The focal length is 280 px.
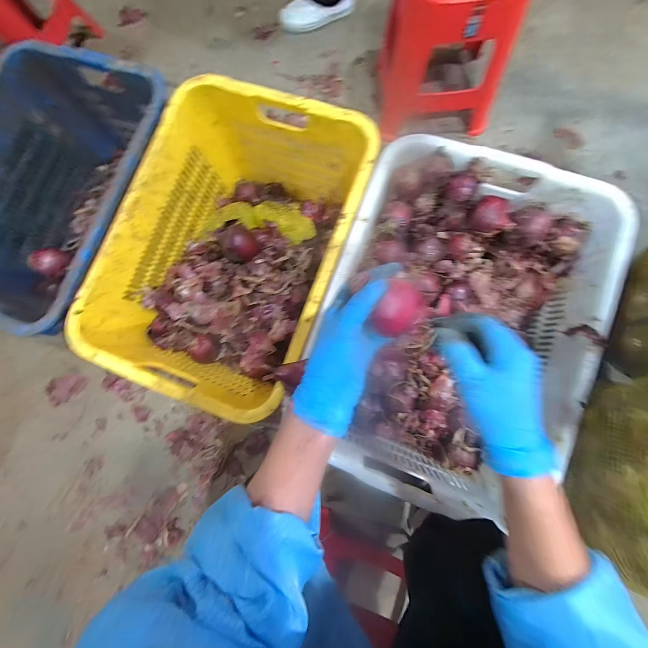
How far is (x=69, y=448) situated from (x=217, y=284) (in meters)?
0.691

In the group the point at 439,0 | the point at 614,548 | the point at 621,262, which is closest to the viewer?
the point at 614,548

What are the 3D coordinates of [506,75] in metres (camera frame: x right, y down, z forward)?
(0.565, -0.769, 0.870)

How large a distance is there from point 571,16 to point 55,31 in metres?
1.661

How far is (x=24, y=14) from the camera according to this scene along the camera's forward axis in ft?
2.866

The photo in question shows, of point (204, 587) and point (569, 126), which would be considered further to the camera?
point (569, 126)

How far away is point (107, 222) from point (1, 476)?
839 mm

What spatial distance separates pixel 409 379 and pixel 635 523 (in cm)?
36.1

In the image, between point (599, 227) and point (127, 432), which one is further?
point (127, 432)

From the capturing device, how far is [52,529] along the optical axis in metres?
0.777

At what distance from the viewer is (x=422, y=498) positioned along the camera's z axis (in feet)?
1.453

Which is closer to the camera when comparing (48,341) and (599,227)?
(599,227)

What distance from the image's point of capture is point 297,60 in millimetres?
919

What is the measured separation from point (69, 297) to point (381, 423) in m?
0.694

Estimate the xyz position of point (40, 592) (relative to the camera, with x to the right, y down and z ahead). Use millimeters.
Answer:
(-775, 734, 767)

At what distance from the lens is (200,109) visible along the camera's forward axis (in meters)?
0.613

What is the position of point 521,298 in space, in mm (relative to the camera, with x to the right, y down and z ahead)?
(409, -53, 580)

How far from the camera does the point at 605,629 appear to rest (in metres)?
0.205

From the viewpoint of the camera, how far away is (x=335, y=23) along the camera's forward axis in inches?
36.06

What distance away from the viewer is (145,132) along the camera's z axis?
1.891ft

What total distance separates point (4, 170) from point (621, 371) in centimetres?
158.0

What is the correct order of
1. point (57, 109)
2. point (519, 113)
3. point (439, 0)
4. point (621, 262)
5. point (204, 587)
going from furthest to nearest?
point (519, 113) > point (57, 109) > point (439, 0) > point (621, 262) > point (204, 587)

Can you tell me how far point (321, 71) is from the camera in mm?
894
